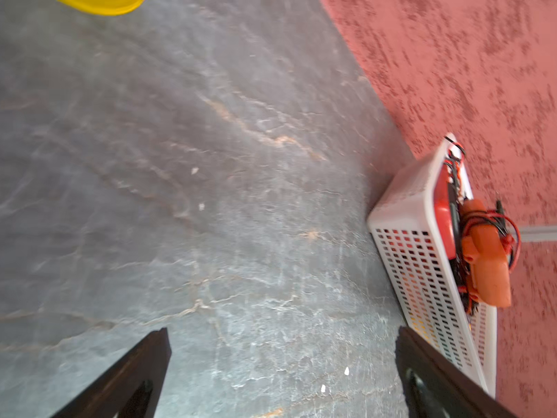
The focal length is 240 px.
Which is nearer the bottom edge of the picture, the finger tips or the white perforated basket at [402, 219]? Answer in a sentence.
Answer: The finger tips are nearer the bottom of the picture than the white perforated basket at [402, 219].
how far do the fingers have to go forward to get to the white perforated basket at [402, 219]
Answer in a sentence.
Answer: The forward distance from the fingertips along the gripper's axis to the white perforated basket at [402, 219] is 8.5 inches.
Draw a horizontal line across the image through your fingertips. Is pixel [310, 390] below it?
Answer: Yes.
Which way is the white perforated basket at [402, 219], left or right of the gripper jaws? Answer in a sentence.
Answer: Aligning the TCP with the white perforated basket at [402, 219] requires a shift to the right.
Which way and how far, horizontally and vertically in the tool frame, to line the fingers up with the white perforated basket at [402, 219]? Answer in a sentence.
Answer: In the end effector's frame, pointing the fingers straight at the white perforated basket at [402, 219] calls for a shift of 6.5 inches to the right and 2.8 inches down.
